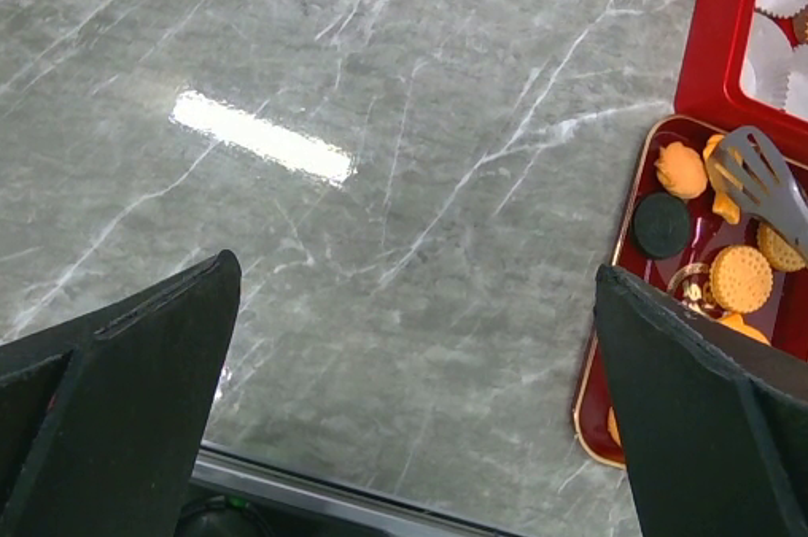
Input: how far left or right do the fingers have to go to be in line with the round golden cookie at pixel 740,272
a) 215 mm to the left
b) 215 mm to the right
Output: b) 215 mm to the right
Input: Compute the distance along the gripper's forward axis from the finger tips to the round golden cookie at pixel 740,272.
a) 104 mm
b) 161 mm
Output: b) 161 mm
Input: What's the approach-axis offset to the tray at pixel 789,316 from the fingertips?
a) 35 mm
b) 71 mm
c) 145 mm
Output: c) 145 mm
